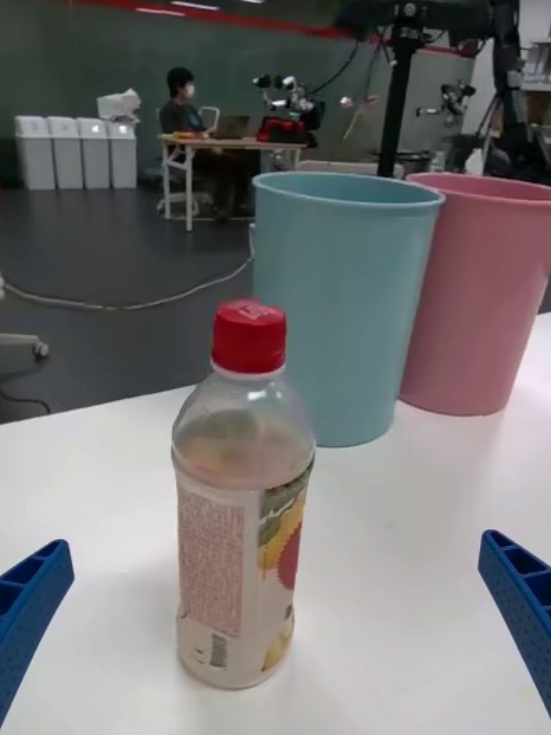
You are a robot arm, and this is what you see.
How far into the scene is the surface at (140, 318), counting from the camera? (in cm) 298.3
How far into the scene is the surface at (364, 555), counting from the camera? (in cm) 38.6
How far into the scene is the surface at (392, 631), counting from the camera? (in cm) 32.8
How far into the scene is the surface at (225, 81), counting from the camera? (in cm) 674.7
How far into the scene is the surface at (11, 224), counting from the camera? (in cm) 491.2
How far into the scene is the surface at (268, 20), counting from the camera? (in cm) 675.9
